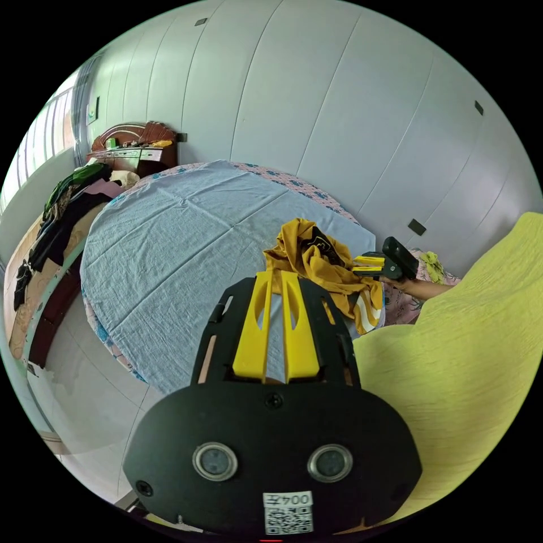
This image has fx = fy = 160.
range to pixel (323,259) = 544 mm
range to pixel (314,150) = 1003 mm
range to pixel (309,405) = 44 mm
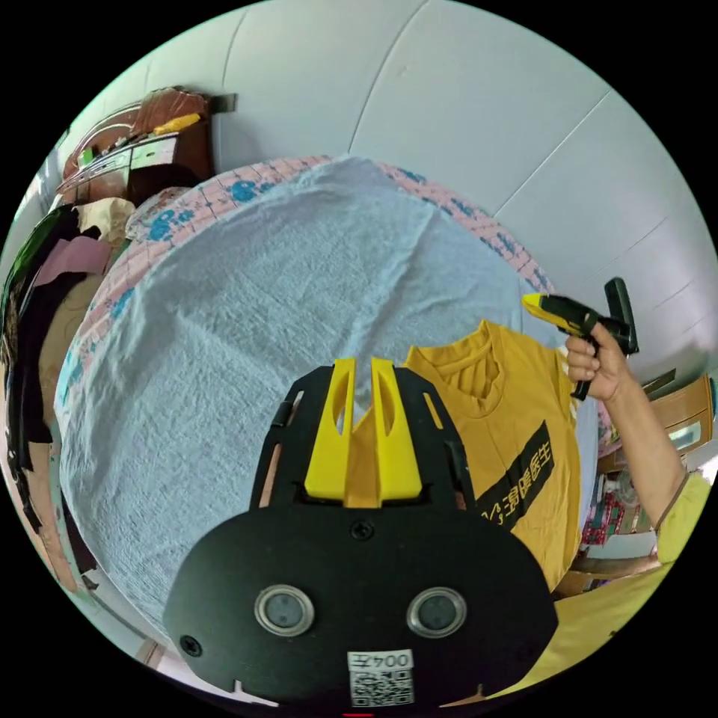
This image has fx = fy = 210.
range to pixel (224,210) = 286 mm
range to pixel (532,278) = 576 mm
range to pixel (273,404) = 226 mm
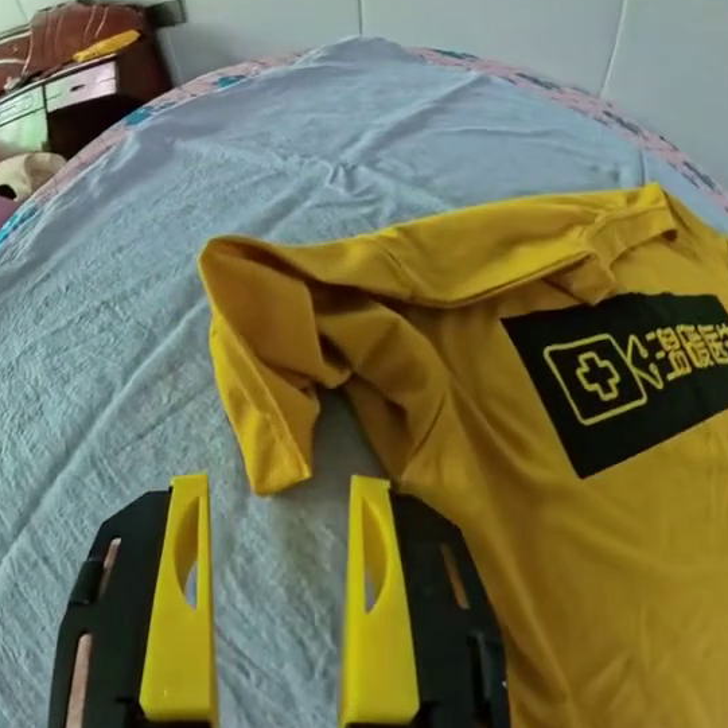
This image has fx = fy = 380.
range to pixel (248,320) = 178 mm
range to pixel (327,456) = 222 mm
range to pixel (608,579) = 189 mm
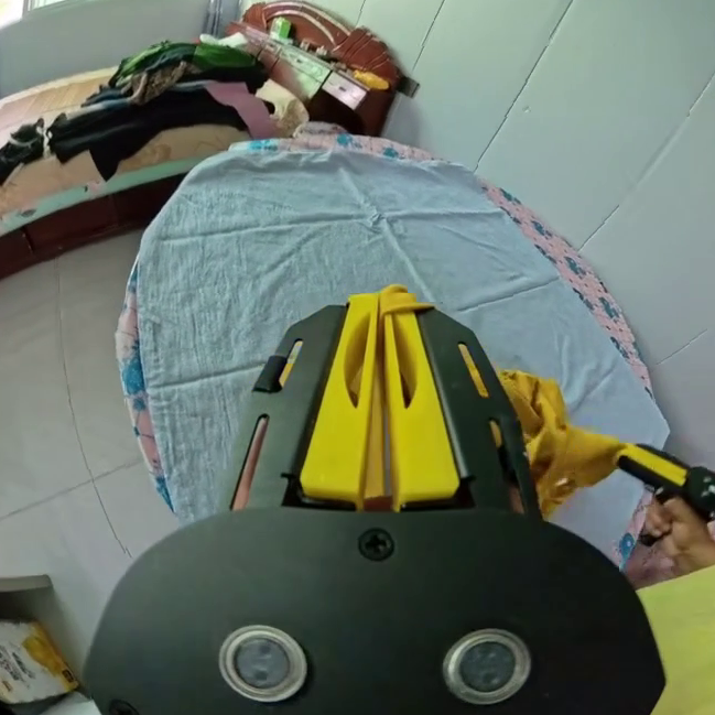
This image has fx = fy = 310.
range to pixel (208,299) = 499 mm
range to pixel (493,121) = 1072 mm
range to pixel (381,75) = 1274 mm
